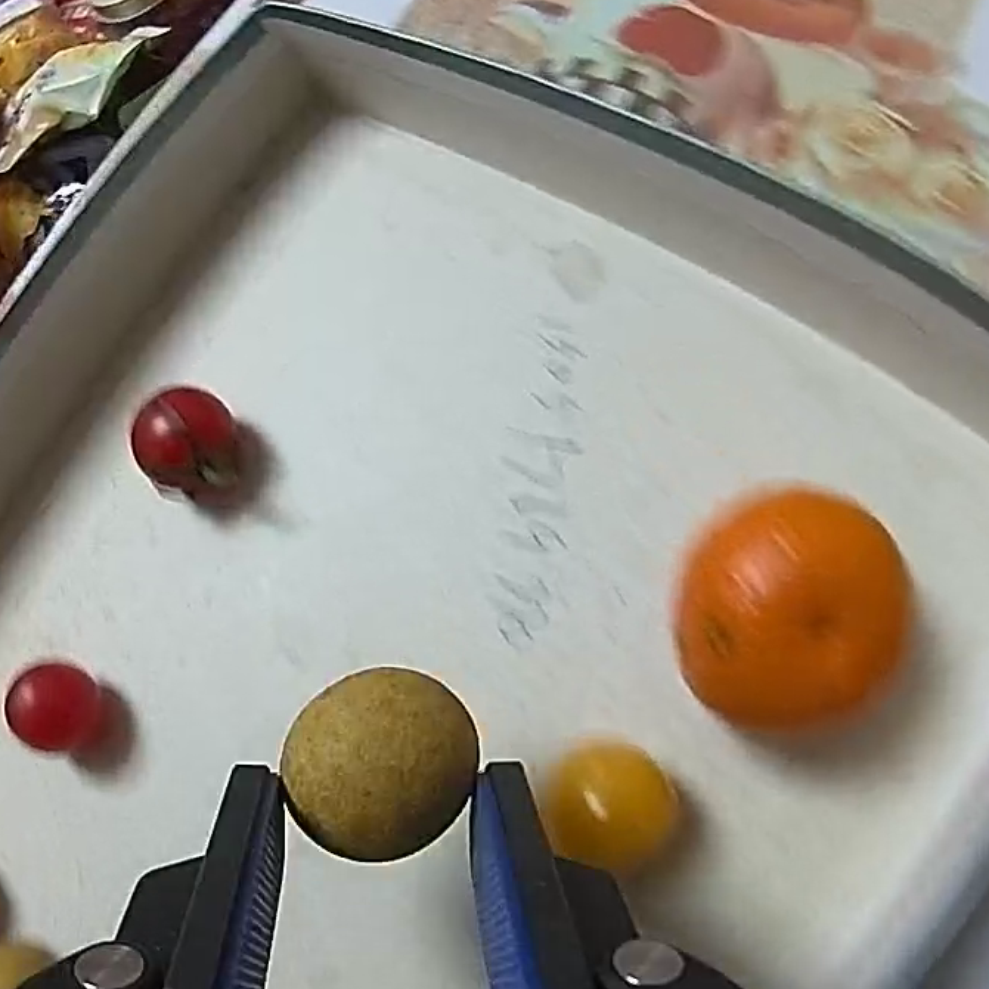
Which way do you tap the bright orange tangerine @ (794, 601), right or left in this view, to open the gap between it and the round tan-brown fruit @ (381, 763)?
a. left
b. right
b
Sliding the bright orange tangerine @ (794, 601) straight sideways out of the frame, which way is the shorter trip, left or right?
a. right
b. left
a
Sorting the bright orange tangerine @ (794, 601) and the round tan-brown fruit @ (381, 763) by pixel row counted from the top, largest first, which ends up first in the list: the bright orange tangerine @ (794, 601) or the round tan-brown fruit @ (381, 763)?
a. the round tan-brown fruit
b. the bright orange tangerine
a
